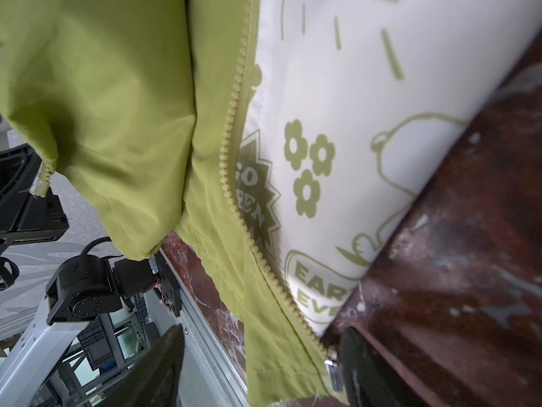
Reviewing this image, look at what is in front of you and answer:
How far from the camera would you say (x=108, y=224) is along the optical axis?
208 mm

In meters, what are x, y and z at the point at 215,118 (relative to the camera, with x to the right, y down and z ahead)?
(-0.035, -0.049, 0.140)

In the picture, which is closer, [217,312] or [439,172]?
[439,172]

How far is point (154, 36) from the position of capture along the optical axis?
123 millimetres

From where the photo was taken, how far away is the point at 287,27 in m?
0.08

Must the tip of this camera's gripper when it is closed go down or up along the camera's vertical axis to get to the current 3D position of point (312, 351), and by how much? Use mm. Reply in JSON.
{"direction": "down", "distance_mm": 19}

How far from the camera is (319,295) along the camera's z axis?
0.344ft

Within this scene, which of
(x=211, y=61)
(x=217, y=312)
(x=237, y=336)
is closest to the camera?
(x=211, y=61)

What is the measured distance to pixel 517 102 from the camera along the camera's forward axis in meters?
0.05

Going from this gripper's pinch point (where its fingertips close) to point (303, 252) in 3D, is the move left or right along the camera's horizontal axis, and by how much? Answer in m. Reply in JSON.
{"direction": "right", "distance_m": 0.020}

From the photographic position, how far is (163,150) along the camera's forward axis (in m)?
0.17

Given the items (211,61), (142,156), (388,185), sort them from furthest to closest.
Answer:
(142,156)
(211,61)
(388,185)

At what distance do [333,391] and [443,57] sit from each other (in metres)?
0.13

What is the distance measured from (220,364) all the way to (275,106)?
0.954 ft

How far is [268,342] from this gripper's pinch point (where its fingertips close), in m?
0.05

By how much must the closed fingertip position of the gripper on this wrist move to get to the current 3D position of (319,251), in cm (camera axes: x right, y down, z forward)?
(2.6, -3.2, 0.4)

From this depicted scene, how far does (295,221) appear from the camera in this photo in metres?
0.10

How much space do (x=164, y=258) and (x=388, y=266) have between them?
0.37m

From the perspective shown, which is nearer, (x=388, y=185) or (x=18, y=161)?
(x=388, y=185)

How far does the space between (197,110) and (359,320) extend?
150 mm

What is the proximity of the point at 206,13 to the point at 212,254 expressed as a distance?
16.4 cm

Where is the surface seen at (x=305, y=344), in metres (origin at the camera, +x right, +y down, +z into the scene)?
(0.017, 0.068, 0.118)

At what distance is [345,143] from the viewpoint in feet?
0.25

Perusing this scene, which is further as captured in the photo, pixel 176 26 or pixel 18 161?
pixel 18 161

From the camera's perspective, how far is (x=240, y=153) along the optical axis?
119 mm

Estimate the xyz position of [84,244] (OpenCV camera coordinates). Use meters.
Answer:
(-0.522, 0.108, 0.610)

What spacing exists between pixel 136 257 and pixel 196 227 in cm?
8.3
